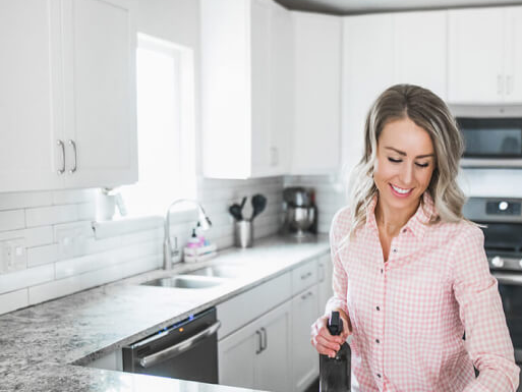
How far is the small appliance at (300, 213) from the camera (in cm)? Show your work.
Edges: (300, 186), (300, 234)
Physical size ≈ 36.3 cm
Size in the image = 234 − 186 = 48 px
Focal length ≈ 630 px
Distance = focal length × physical size ÷ size in the image = 630 × 36.3 ÷ 48 = 476.4 cm
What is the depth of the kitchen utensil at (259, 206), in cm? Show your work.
Edges: (255, 194), (254, 218)
Physical size ≈ 16.4 cm
Size in the image = √((255 − 254)² + (218 − 194)²) = 24 px
Distance = focal length × physical size ÷ size in the image = 630 × 16.4 ÷ 24 = 430.5 cm
